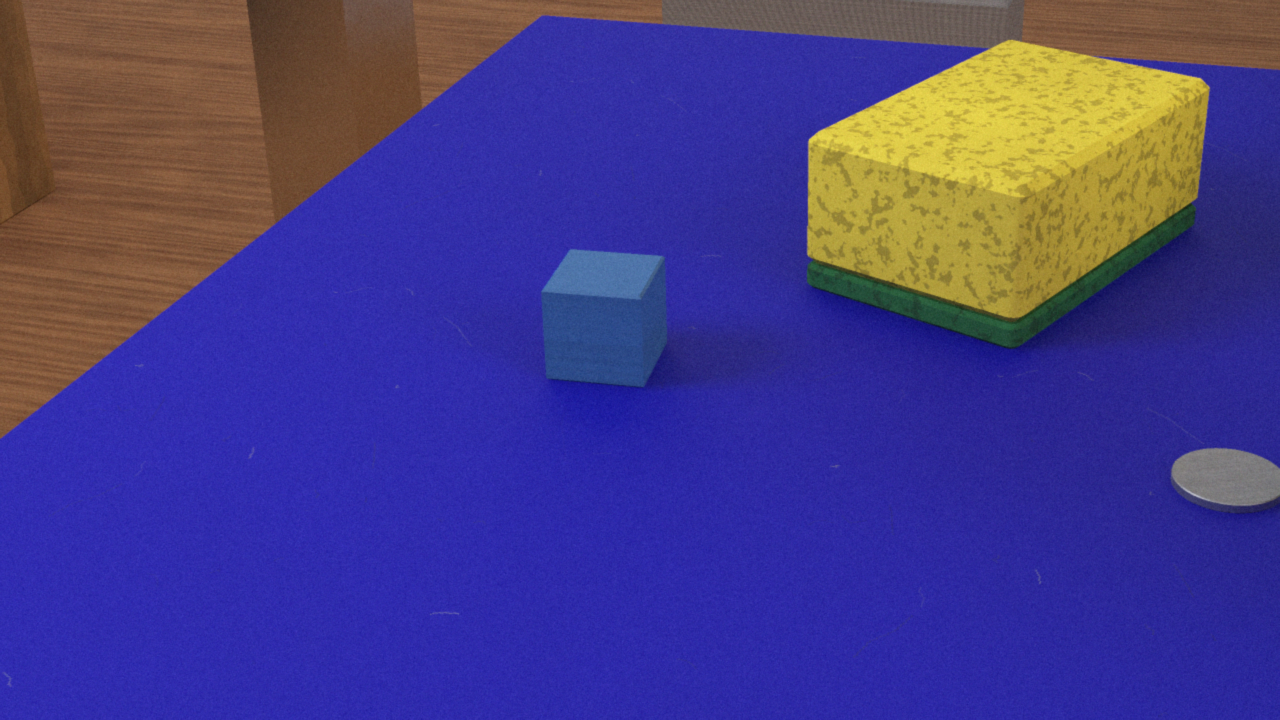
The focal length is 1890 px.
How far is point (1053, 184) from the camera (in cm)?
40.0
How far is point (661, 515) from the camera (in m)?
0.354
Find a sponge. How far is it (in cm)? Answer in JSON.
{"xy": [1004, 188], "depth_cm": 39.5}
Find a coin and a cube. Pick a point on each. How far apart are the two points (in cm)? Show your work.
Coin: at (1227, 480), depth: about 35.5 cm
Cube: at (605, 318), depth: about 39.3 cm
Offset across the image: about 12.2 cm
Depth offset = 39.3 - 35.5 = 3.8 cm
Distance = sqrt(offset across the image^2 + depth offset^2) = sqrt(12.2^2 + 3.8^2) = 12.8 cm
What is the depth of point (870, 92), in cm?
56.1
